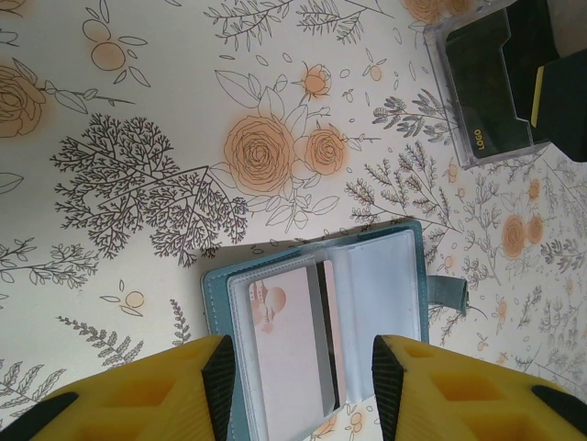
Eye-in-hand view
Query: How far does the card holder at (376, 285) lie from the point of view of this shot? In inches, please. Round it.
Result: About 9 in.
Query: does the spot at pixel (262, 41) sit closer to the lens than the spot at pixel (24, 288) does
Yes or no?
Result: No.
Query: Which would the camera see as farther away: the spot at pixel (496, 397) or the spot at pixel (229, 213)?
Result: the spot at pixel (229, 213)
